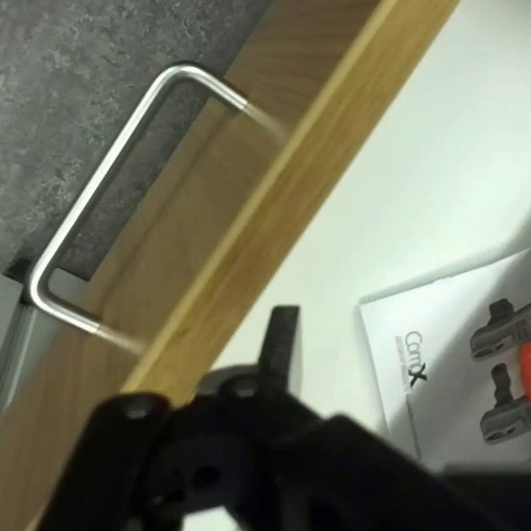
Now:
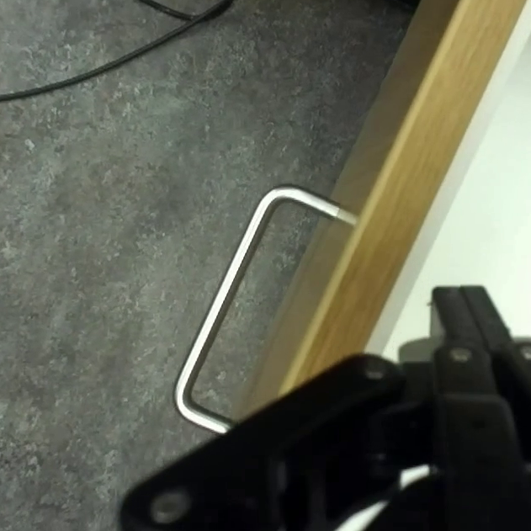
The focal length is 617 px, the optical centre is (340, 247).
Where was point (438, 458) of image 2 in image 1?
on the gripper
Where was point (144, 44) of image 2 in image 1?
out of view
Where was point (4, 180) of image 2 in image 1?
out of view
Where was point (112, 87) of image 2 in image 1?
out of view
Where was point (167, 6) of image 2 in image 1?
out of view
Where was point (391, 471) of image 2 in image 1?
on the gripper
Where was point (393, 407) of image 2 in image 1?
on the gripper
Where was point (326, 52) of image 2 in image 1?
out of view
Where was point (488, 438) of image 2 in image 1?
on the gripper
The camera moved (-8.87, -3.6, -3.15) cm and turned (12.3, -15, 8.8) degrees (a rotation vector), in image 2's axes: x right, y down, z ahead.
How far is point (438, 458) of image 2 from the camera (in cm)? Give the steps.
Match in image 1: it moves with the camera, so can't triangulate
Depth: about 9.0 cm
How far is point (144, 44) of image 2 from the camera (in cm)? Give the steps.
Match in image 1: out of view, so can't triangulate
Depth: about 97.0 cm
